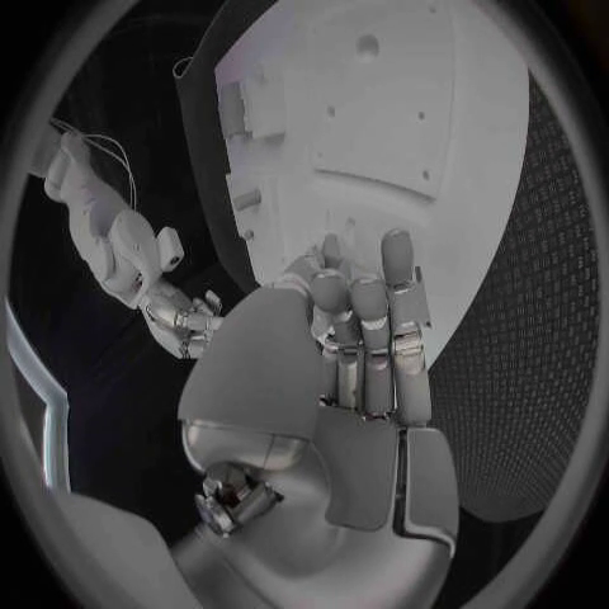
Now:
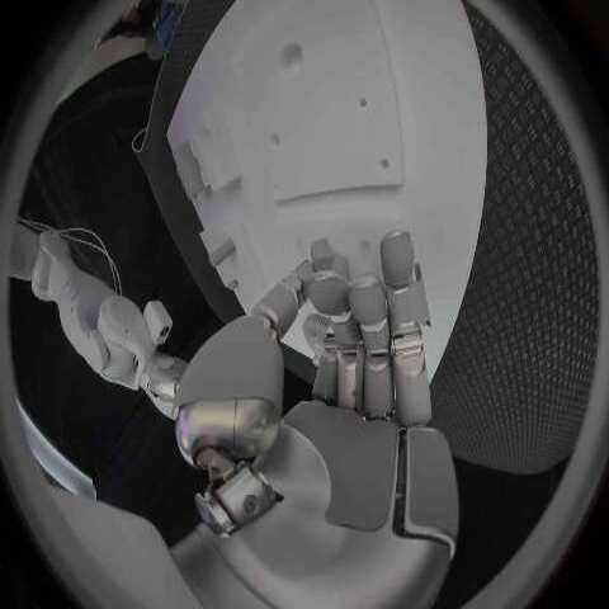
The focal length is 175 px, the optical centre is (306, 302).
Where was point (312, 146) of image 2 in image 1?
[365, 133]
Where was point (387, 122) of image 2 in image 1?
[438, 141]
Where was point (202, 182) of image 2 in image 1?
[243, 125]
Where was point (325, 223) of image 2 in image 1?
[358, 206]
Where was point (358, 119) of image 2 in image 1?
[413, 128]
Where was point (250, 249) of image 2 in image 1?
[276, 205]
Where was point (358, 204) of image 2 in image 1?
[392, 201]
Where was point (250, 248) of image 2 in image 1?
[276, 204]
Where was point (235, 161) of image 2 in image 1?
[283, 117]
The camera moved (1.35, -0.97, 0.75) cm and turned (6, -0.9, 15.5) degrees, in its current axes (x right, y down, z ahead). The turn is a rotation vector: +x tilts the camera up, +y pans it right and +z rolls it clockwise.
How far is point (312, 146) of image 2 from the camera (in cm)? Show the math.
In image 1: (365, 133)
Lens distortion: too large to triangulate
Depth ≈ 10.0 cm
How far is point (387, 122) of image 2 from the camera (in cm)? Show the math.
In image 1: (438, 141)
Lens distortion: too large to triangulate
Depth ≈ 6.9 cm
